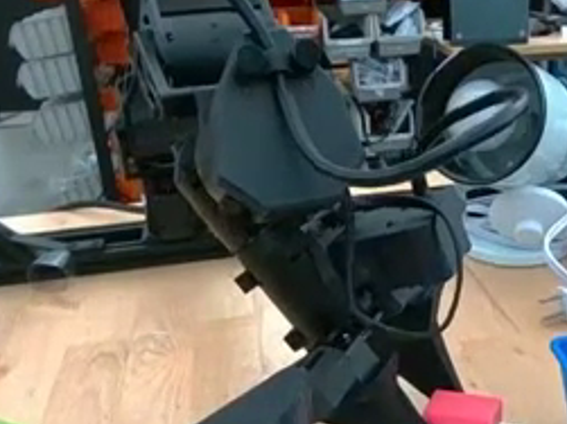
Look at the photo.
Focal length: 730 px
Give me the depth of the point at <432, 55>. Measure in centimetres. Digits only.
230.3
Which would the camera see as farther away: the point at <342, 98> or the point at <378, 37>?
point at <378, 37>
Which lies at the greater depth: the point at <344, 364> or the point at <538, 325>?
point at <538, 325>
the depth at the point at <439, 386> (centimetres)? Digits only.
41.1
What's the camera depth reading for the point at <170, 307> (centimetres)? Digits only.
61.0
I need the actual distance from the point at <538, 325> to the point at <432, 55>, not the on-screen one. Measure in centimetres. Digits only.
189.9
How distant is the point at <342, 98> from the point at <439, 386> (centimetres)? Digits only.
18.5
